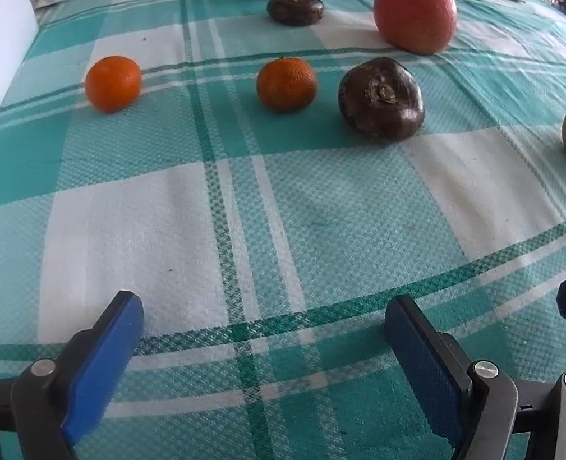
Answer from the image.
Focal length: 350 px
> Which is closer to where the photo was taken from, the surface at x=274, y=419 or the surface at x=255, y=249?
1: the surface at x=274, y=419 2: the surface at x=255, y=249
1
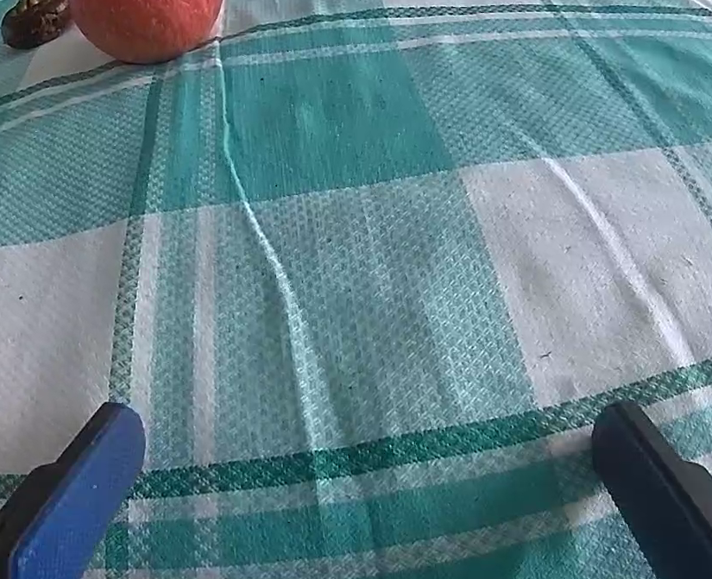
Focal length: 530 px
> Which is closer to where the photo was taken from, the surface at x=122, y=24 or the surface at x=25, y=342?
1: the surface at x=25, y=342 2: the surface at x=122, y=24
1
